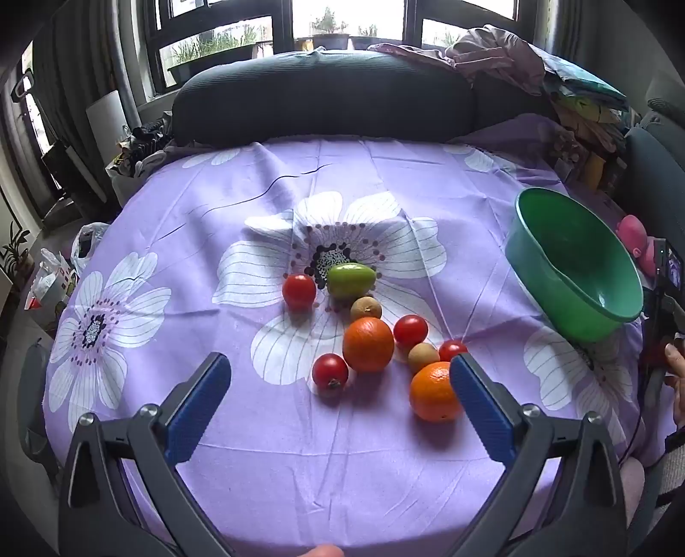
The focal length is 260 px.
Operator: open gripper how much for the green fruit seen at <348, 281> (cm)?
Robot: 4.4
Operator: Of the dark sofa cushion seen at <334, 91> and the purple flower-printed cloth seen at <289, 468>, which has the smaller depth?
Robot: purple flower-printed cloth
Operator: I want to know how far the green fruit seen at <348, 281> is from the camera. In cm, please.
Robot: 23.3
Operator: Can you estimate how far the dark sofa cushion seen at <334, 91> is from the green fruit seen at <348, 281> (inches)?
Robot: 18.6
